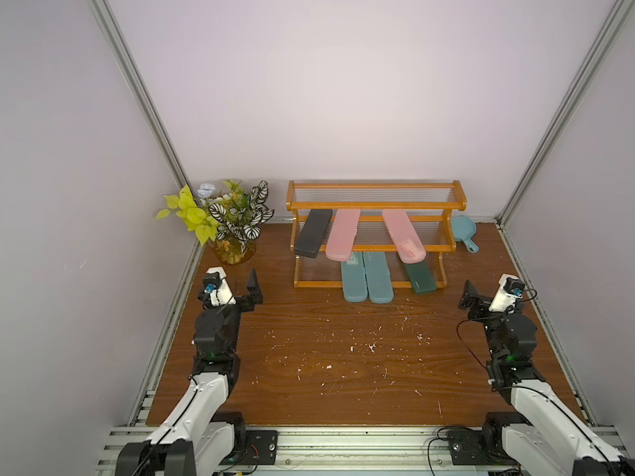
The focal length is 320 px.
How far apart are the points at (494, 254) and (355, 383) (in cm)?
67.2
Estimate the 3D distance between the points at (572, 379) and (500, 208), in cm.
62.0
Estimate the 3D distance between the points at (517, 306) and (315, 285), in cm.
56.5
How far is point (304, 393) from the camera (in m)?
0.832
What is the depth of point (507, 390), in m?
0.612
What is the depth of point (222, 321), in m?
0.620
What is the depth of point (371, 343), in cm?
91.6
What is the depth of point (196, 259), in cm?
115.5
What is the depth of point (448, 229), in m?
0.968
